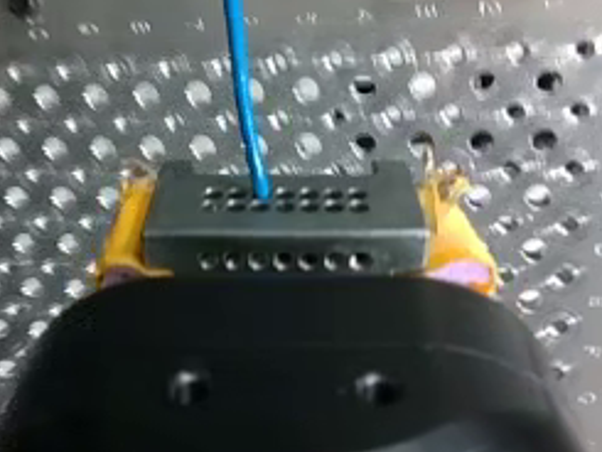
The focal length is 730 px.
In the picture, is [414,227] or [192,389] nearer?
[192,389]

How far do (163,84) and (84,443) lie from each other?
0.217 metres

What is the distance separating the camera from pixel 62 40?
271mm

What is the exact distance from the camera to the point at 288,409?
7.0 centimetres

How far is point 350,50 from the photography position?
0.840 ft

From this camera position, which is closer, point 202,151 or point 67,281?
point 202,151

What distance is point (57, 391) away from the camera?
0.240 feet

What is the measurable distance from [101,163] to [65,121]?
0.021m

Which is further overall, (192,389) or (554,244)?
(554,244)

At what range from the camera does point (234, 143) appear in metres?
0.273

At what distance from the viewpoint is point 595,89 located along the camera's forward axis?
0.814ft

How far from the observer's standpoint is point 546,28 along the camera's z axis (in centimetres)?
24.4

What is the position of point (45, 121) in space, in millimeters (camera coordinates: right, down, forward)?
(-99, -41, 282)

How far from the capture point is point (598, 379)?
28.1 cm

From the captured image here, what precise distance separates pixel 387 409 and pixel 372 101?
7.87 inches

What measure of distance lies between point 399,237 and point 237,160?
6.71 inches

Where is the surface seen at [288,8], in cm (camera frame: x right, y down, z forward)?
(-0.4, -7.5, 25.5)

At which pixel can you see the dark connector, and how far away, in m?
(283, 219), 0.114 m

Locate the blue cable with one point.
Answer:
(239,60)
